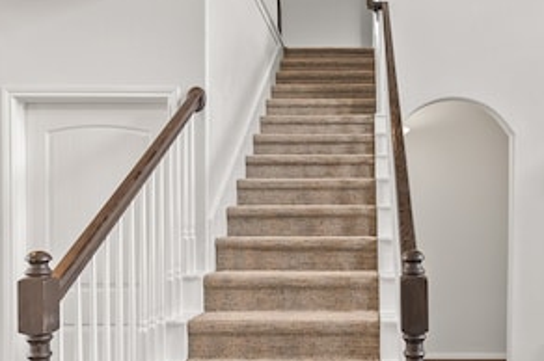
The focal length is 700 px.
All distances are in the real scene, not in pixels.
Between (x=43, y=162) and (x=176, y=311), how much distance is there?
124cm

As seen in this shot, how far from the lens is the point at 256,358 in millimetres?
3091

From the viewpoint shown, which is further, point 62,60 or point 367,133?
point 367,133

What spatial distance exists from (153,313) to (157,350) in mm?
155

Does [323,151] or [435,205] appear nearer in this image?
[323,151]

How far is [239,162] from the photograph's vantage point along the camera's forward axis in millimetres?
4481

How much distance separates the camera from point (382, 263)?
10.4 ft

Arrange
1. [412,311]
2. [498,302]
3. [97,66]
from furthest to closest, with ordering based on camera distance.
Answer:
1. [498,302]
2. [97,66]
3. [412,311]

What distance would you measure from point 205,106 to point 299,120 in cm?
152

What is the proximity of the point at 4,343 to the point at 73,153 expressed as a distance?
1.04 meters

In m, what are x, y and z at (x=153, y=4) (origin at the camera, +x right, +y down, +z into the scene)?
(-0.58, -0.89, 3.77)

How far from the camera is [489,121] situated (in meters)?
6.50

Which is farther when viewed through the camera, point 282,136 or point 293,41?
point 293,41

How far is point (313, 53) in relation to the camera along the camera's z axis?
7167 millimetres

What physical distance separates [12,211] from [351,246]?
1.74 metres

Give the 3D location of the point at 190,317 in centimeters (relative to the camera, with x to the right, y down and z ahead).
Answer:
(-36, 63, 326)

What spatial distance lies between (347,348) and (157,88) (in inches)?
66.1

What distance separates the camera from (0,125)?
382 cm

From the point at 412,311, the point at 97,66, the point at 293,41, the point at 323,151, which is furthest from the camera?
the point at 293,41

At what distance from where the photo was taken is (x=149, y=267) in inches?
121

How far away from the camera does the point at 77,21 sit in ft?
12.5

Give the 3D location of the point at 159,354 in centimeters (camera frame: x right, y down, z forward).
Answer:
(-46, 73, 299)

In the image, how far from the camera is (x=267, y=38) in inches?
238
